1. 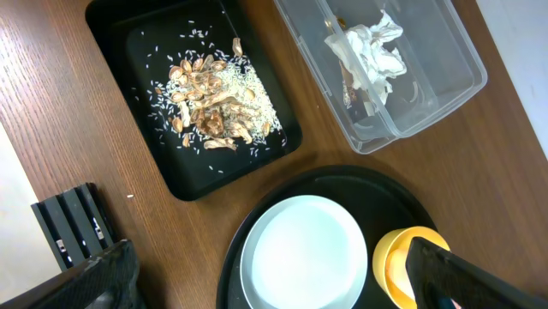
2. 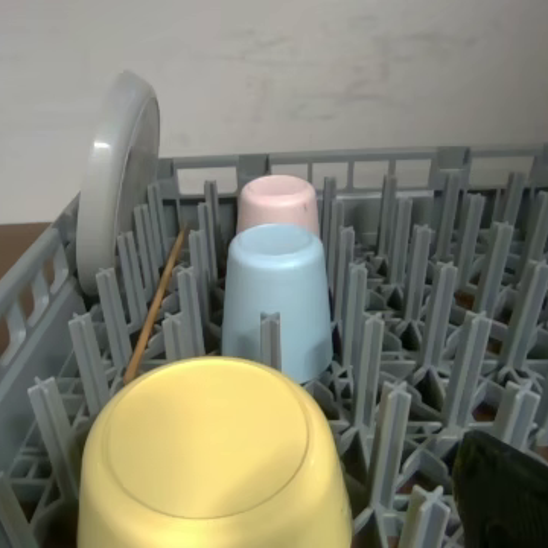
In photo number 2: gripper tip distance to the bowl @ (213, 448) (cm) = 9.3
